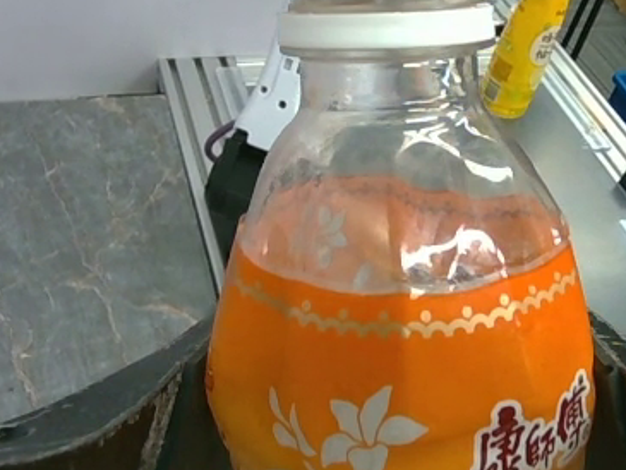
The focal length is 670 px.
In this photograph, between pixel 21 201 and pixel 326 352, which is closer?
pixel 326 352

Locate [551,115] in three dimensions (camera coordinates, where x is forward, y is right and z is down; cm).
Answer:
(86.6, 32.0, -16.1)

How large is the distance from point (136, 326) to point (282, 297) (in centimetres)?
51.9

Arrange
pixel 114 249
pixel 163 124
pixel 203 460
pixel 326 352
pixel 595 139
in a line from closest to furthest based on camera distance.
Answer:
pixel 326 352 < pixel 203 460 < pixel 114 249 < pixel 163 124 < pixel 595 139

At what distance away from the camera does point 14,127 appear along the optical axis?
0.710 meters

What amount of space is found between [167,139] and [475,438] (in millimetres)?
685

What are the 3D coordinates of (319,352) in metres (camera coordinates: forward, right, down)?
(0.082, 0.001, 0.014)

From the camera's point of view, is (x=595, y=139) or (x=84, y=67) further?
(x=595, y=139)

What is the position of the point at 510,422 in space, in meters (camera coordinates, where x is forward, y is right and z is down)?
(0.080, 0.024, 0.023)

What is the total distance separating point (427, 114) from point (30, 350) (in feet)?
1.751

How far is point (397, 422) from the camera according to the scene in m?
0.079

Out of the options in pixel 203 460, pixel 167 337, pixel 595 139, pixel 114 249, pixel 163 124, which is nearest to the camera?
pixel 203 460

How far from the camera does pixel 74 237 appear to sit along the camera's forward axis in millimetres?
632

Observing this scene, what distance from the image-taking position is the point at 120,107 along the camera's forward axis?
2.469 feet

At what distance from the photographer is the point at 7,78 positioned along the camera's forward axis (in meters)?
0.761

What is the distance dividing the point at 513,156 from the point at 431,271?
0.084 feet

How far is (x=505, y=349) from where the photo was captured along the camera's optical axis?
0.260ft

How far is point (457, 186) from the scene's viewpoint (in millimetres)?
84

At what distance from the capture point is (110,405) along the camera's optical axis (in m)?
0.090

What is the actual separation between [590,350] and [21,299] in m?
0.564

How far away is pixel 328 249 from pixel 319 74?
0.024 meters

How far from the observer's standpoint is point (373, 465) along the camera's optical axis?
0.082m

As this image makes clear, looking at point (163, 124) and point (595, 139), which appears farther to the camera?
point (595, 139)
